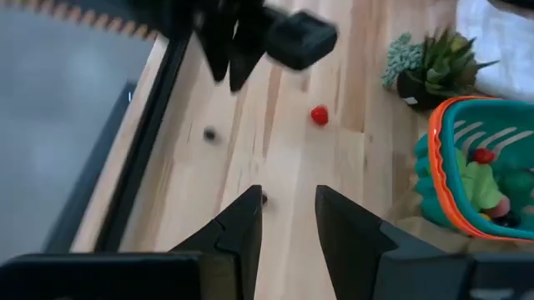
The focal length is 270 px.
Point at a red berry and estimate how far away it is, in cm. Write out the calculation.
Location: (482, 154)
Opposite edges: (473, 156), (494, 156)
Apparent size = 494 - 473 = 21 px
True size ≈ 2.9 cm
Depth = focal length * true size / apparent size = 270 * 2.9 / 21 = 37.3 cm
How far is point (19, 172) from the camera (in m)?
1.05
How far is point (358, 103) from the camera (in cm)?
40.7
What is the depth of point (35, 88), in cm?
116.5
